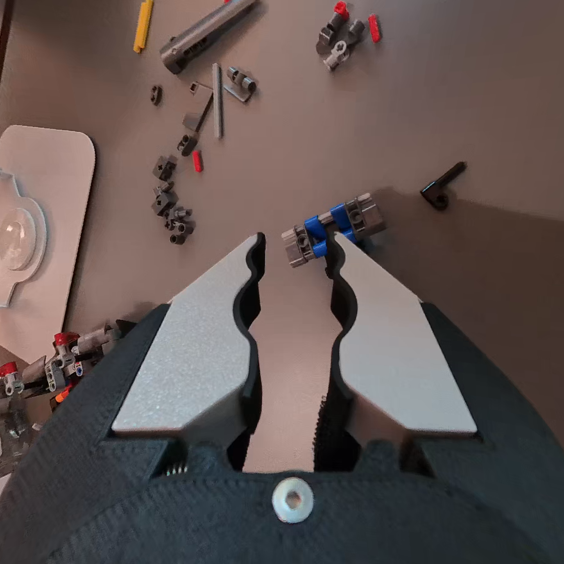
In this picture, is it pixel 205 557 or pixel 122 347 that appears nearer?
pixel 205 557

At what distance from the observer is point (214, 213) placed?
241 millimetres

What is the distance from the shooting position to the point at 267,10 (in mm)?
223

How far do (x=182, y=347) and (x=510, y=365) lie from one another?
0.520ft

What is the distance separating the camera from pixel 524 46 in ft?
0.51

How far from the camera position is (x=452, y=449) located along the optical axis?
59 mm

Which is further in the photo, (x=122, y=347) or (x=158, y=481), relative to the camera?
(x=122, y=347)

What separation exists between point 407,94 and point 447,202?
69mm

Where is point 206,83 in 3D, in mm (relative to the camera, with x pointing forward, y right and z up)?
(247, -56, 151)

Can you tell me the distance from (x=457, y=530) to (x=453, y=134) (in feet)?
0.60

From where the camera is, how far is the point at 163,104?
0.27 m

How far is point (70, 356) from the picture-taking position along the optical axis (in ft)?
0.78

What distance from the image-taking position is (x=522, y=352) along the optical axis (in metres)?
0.16

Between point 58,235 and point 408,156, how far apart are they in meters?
0.31

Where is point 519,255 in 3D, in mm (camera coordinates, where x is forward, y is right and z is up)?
(157, 117, 13)

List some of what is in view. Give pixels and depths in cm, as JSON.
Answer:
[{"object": "yellow axle", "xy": [143, 24], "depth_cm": 27.1}, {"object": "black angled pin", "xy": [443, 184], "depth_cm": 16.9}, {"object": "grey tube", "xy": [211, 29], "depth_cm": 23.2}, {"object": "small grey-and-blue lego sub-assembly", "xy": [346, 216], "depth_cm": 17.6}, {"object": "stand", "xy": [34, 218], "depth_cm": 32.9}]

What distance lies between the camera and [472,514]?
4.8 cm
